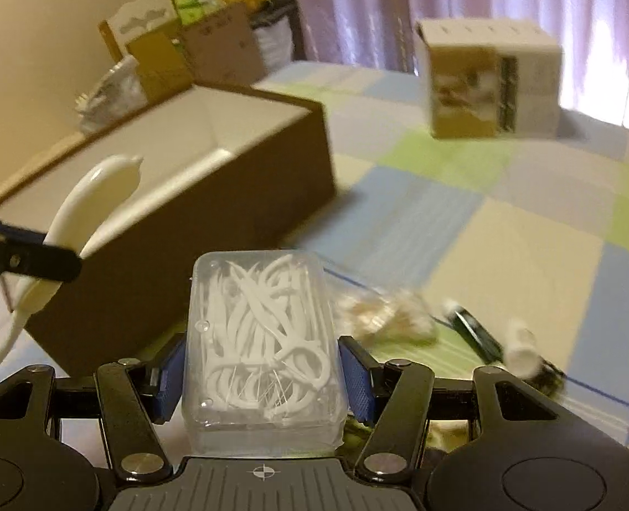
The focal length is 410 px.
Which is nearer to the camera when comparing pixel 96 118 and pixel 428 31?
pixel 428 31

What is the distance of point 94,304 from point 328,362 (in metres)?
0.240

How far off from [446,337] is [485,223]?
142mm

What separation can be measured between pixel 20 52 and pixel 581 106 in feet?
6.967

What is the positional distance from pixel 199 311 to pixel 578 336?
306 millimetres

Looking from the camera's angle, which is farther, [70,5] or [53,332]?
[70,5]

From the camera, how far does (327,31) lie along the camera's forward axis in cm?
153.5

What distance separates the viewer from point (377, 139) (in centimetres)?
53.7

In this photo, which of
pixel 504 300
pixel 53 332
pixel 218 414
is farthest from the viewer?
pixel 504 300

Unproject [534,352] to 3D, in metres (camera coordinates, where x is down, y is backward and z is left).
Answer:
(0.067, -0.254, -0.154)

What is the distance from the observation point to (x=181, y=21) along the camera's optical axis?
4.491ft

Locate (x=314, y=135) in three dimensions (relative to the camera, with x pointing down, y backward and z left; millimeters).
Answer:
(-116, -393, -1)

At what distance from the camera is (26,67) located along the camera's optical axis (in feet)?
4.112

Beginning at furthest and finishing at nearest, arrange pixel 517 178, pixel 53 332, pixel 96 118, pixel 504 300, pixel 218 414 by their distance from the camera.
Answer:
pixel 96 118 → pixel 517 178 → pixel 504 300 → pixel 53 332 → pixel 218 414

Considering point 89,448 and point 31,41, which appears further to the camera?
point 31,41

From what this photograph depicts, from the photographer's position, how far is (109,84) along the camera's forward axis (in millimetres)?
1079

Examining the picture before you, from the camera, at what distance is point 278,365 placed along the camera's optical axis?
118 mm

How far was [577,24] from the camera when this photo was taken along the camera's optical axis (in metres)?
0.994

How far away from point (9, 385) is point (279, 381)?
0.236ft

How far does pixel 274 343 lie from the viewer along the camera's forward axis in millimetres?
123

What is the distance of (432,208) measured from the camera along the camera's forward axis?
0.424 metres

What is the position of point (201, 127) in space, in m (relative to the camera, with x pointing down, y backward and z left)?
(-0.182, -0.552, 0.157)

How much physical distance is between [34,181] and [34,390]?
444 mm
